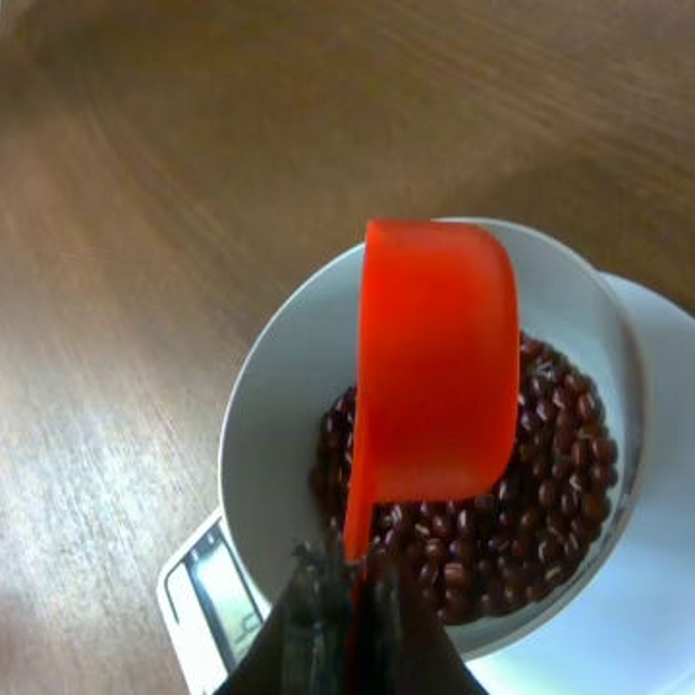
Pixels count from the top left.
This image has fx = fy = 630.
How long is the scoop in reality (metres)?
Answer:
0.050 m
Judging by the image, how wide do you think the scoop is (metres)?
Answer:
0.027 m
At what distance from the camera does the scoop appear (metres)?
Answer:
0.104 m
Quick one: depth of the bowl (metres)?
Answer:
0.208 m
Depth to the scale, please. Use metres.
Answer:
0.157 m
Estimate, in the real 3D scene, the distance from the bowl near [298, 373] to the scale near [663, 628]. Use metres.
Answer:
0.126 m
